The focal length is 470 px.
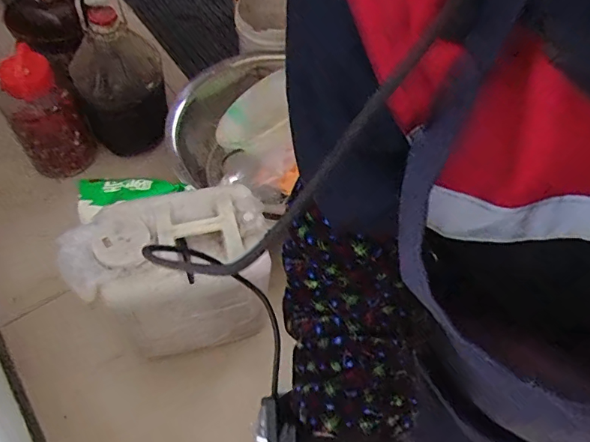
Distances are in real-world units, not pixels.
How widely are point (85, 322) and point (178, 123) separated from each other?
0.575 meters

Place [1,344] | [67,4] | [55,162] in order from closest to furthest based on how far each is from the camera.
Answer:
[1,344] → [67,4] → [55,162]

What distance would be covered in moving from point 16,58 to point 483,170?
1293 millimetres

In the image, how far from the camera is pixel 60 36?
1231 millimetres

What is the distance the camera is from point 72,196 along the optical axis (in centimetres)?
142.9

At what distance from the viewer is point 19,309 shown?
3.750 feet

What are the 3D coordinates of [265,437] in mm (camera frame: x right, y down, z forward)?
(-22, 164, 355)

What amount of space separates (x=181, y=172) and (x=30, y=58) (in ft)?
1.616

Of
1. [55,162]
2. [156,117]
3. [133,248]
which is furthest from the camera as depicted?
[156,117]

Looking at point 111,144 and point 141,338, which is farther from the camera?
point 111,144

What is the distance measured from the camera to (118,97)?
4.064 ft

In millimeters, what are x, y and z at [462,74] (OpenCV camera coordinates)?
(59, -52, 171)

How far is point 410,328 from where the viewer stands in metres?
0.350

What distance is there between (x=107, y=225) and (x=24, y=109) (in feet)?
1.845

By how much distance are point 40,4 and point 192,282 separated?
0.861 metres

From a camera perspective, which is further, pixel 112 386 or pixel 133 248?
pixel 112 386

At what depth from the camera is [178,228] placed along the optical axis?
0.889m

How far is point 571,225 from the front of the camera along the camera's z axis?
0.190 meters

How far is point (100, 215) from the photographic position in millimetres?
888

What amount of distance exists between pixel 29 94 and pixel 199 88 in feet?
1.465

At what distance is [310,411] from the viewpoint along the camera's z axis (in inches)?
13.09

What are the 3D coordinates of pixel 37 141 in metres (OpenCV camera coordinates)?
(-0.702, -0.216, 1.243)

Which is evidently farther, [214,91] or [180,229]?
[214,91]
